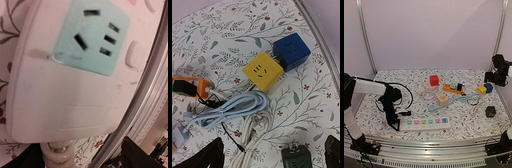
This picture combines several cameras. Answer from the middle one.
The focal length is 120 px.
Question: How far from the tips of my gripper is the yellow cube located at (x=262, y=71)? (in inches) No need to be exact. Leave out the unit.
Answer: 6

